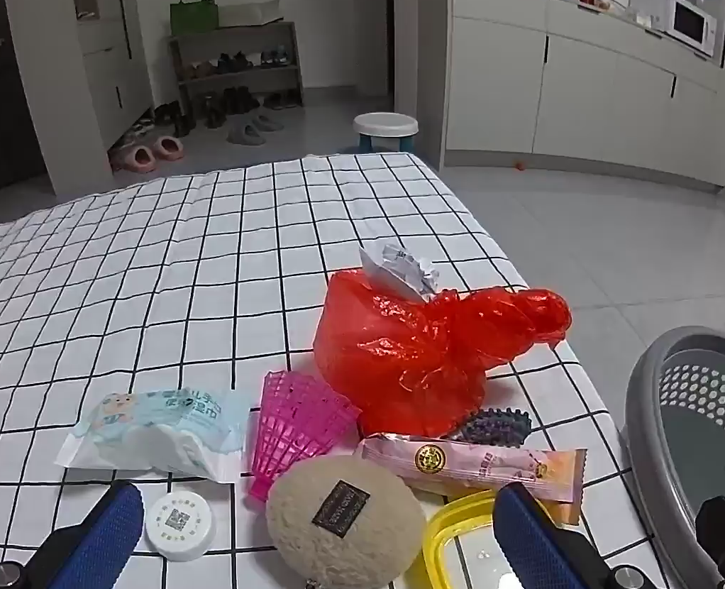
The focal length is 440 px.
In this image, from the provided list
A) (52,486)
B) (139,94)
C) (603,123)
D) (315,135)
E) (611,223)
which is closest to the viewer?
(52,486)

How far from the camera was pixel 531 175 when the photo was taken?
1.783 metres

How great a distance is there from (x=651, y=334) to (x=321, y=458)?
1.146 metres

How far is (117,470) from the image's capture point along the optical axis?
0.720ft

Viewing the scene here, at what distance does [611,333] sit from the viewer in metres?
0.996

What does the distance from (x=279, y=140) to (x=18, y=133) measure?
1.687m

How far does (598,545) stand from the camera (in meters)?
0.186

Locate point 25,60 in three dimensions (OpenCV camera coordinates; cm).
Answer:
(-145.4, -116.0, 132.3)

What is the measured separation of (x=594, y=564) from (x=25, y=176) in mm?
3094

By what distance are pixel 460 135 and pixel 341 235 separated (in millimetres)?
1446

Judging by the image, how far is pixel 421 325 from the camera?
225 millimetres

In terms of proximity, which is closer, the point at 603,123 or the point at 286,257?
the point at 286,257

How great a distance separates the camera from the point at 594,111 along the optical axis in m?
1.663

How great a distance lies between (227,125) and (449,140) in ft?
4.631

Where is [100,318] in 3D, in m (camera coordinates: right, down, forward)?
(-0.228, 0.015, 0.331)

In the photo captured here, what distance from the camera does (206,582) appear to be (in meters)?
0.172

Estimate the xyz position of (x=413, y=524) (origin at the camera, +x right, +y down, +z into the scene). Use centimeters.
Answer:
(2.5, 10.2, 17.6)

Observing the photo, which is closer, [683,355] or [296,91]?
[683,355]

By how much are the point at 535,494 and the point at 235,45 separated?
3.032 metres

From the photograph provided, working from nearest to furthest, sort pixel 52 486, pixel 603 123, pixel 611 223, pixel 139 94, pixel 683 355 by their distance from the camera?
pixel 52 486, pixel 683 355, pixel 611 223, pixel 603 123, pixel 139 94

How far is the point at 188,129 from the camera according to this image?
2.377 metres

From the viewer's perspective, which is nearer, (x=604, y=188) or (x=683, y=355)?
(x=683, y=355)

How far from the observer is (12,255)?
1.438 ft
